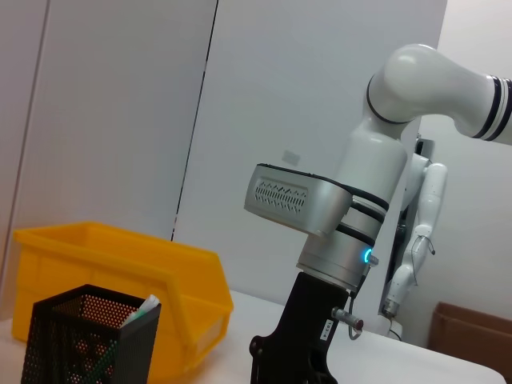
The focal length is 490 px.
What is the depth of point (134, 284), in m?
0.480
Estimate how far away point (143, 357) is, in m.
0.385
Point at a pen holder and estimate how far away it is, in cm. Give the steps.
Position in the image: (89, 340)
Edges: (28, 334), (156, 334)
Size in pixels = 156 - 28 = 128 px
Real size ≈ 9.5 cm
Depth = focal length · real size / size in pixels = 490 · 9.5 / 128 = 36.4 cm
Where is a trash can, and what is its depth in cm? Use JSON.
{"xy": [121, 265], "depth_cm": 47.9}
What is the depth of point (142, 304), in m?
0.389
